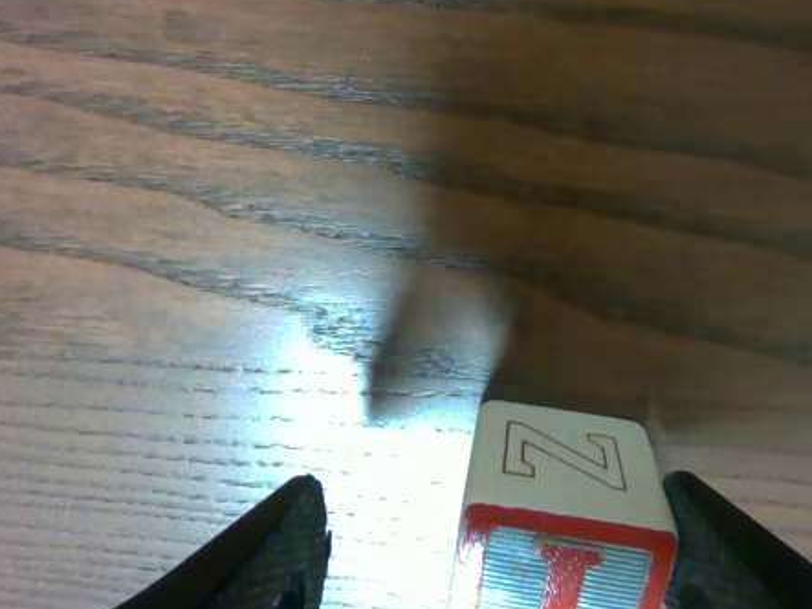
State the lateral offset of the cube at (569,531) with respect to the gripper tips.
Should be 12 mm to the right.

